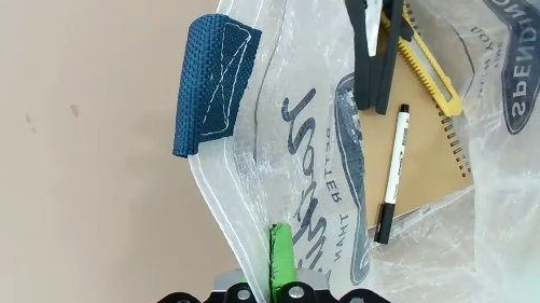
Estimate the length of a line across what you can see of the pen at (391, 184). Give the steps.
Real span ≈ 13.2 cm
Opposite edges: (380, 243), (407, 104)
Span in pixels = √((407 − 380)² + (243 − 104)²) = 142 px
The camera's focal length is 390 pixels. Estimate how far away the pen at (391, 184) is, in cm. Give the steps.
Depth = focal length × real span ÷ span in pixels = 390 × 13.2 ÷ 142 = 36.3 cm
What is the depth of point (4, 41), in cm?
33.8
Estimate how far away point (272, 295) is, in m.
0.115
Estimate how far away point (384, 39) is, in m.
0.326
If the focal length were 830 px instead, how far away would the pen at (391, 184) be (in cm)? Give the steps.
Depth = focal length × real span ÷ span in pixels = 830 × 13.2 ÷ 142 = 77.2 cm
